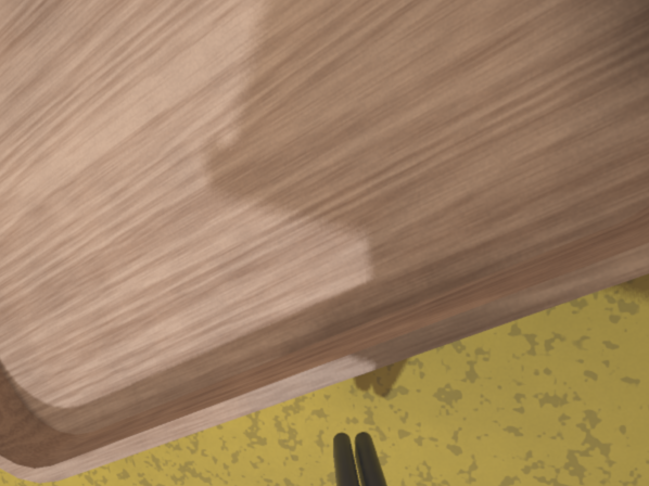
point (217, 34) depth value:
0.131 meters
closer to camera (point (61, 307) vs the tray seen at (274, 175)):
the tray seen at (274, 175)
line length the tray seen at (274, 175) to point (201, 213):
0.027 meters
